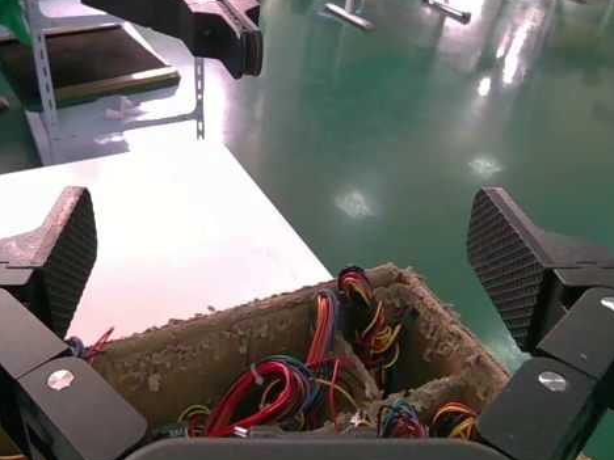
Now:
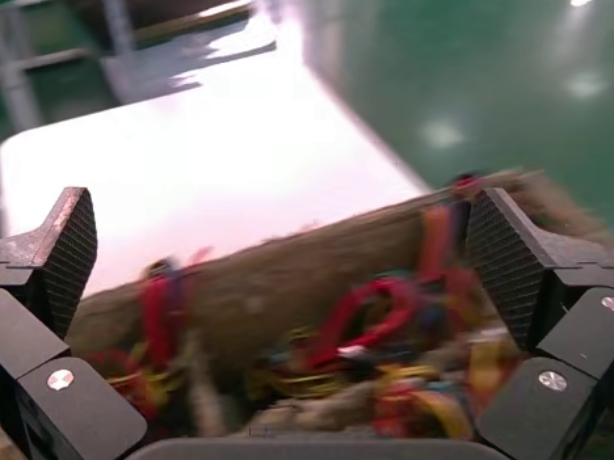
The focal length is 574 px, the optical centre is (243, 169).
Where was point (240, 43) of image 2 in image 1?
[166, 109]
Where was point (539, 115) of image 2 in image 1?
[441, 195]
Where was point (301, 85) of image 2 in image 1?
[219, 159]
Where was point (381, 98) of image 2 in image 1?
[298, 170]
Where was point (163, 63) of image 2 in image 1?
[87, 122]
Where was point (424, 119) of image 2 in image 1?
[335, 192]
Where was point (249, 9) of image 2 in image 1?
[177, 76]
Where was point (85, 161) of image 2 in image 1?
out of view
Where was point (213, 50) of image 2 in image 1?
[139, 113]
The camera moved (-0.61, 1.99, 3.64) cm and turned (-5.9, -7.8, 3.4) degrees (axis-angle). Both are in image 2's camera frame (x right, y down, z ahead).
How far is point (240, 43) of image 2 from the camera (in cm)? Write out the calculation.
Match in image 1: (166, 109)
Lens distortion: small
Corrected for the turn = (166, 109) rotated by (5.9, 7.8, -3.4) degrees = (239, 52)
Shift in y = 52 − 43 = 9 px, too small to triangulate
Depth ≈ 183.1 cm
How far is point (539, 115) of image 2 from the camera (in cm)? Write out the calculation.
Match in image 1: (441, 195)
Lens distortion: small
Corrected for the turn = (441, 195) rotated by (5.9, 7.8, -3.4) degrees = (533, 121)
Shift in x = 533 − 539 = -6 px, too small to triangulate
Depth ≈ 193.7 cm
